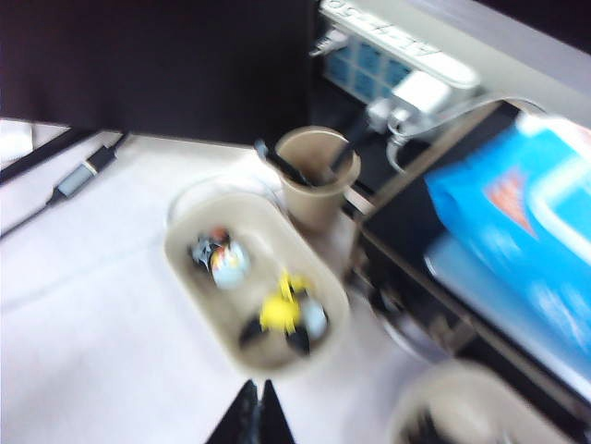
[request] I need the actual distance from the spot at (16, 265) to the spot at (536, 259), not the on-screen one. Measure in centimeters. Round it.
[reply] Just about 46 cm.
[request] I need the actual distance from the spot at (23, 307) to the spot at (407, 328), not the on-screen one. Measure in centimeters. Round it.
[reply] Just about 36 cm.
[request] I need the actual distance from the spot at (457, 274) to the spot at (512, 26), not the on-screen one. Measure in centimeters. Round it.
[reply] Just about 16 cm.
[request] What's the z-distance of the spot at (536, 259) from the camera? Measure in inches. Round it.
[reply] The depth is 10 in.
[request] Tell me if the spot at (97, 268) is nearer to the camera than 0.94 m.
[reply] Yes
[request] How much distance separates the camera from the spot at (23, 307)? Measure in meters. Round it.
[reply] It's about 0.40 m away.
